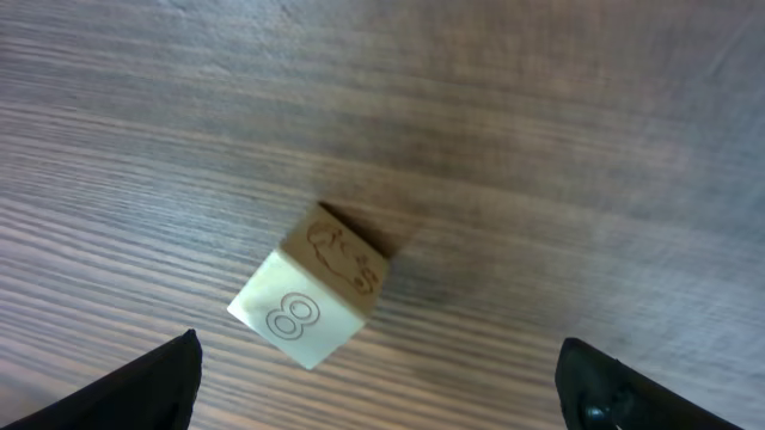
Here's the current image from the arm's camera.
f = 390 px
To get my fingers lined up with the pale wooden cube, which way and how far do I move sideways? (in metres) Roughly is fine.
=> left by 0.02 m
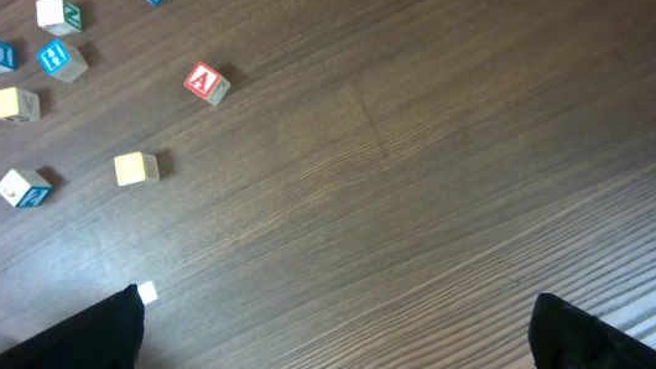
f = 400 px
To get my fingers lined up with the animal-marked cube @ (207, 83), which way and how far do I move sideways? (in metres) Roughly is fine.
=> left by 0.14 m
